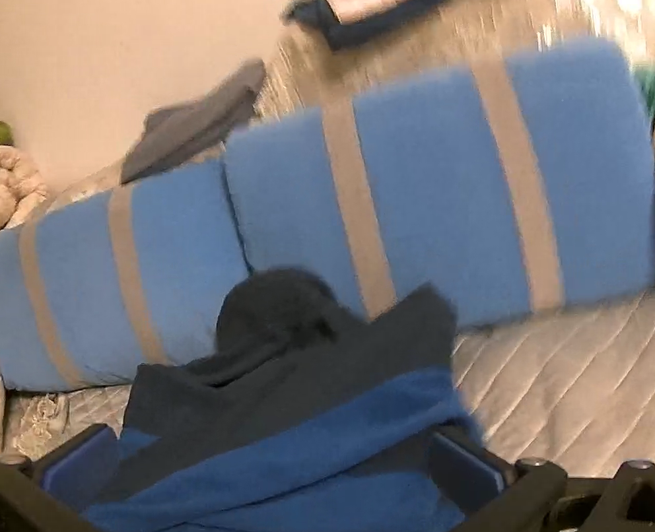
What's the distance to the spot at <348, 380> from the camera position? Answer in a sentence.
Answer: The spot at <348, 380> is at a depth of 54.4 centimetres.
Please report the distance between the lens and the spot at <545, 135>. Answer in a sentence.
Answer: The spot at <545, 135> appears at a camera distance of 53.4 centimetres.
How much extra depth does the spot at <88, 406> have over the spot at <317, 115>? Answer in a sentence.
Answer: Relative to the camera, the spot at <88, 406> is deeper than the spot at <317, 115> by 14.6 centimetres.
By what amount is the spot at <564, 384> deeper than the spot at <453, 456>? Answer in a sentence.
Answer: Depth-wise, the spot at <564, 384> exceeds the spot at <453, 456> by 37.3 centimetres.
What's the straight distance from the spot at <545, 135> over to the spot at <88, 406>? Answer in a sentence.
Answer: The real-world distance between the spot at <545, 135> and the spot at <88, 406> is approximately 83.2 centimetres.
